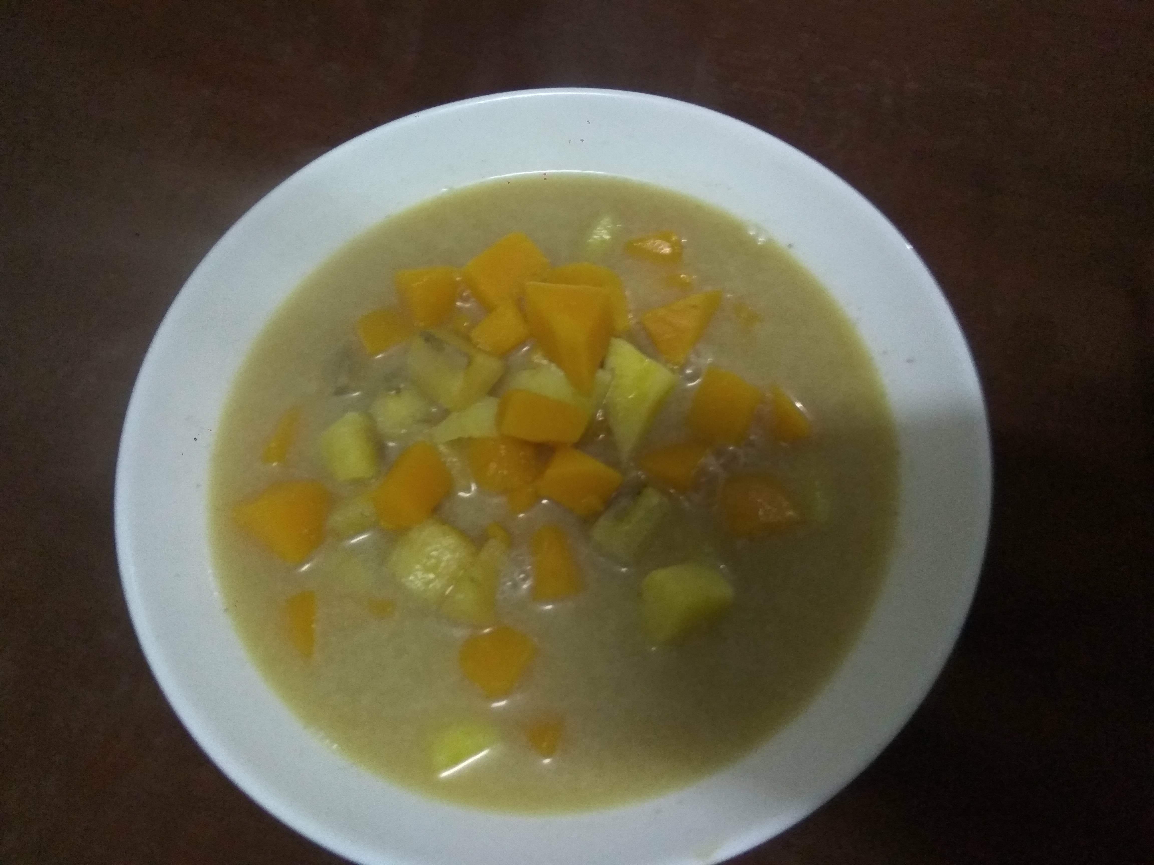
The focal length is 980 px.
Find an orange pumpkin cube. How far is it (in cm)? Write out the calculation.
Pixel: (570, 328)
Edge pixels: (548, 283), (592, 391)
Span in the image = sqrt((592 - 548)^2 + (391 - 283)^2) = 117 px
Physical span ≈ 2.8 cm
Distance = focal length * physical span / span in the image = 980 * 2.8 / 117 = 23.5 cm
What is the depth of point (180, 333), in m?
0.228
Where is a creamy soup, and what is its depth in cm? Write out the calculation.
Pixel: (552, 492)
Edge pixels: (219, 566), (889, 423)
Span in the image = sqrt((889 - 219)^2 + (566 - 423)^2) = 685 px
Physical span ≈ 16.1 cm
Distance = focal length * physical span / span in the image = 980 * 16.1 / 685 = 23.0 cm
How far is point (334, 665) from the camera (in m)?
0.225
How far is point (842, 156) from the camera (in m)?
0.268
